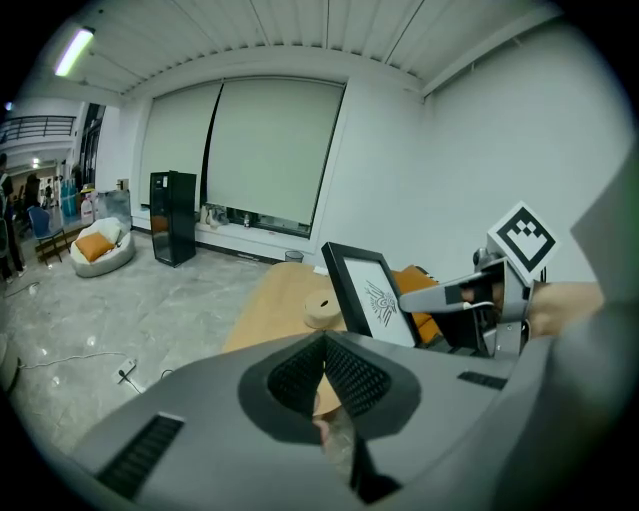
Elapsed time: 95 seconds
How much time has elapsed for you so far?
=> 95 seconds have elapsed.
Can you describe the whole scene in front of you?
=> A gripper holds up a framed black-and-white picture near a light wooden table, with a square patterned marker attached to the gripper's mount. Behind it is a bright room with white walls, pale window blinds, a tall black cabinet and a round white seat with an orange cushion. On the far left, the room opens onto an area with a blue chair and some people.
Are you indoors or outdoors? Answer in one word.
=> Indoors
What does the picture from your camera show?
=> It shows a gripper holding a black-framed picture beside a wooden table in a room with white walls and large covered windows.
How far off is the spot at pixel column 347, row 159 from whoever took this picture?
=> About 1.51 m.
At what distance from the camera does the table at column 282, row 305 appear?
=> About 0.72 m.
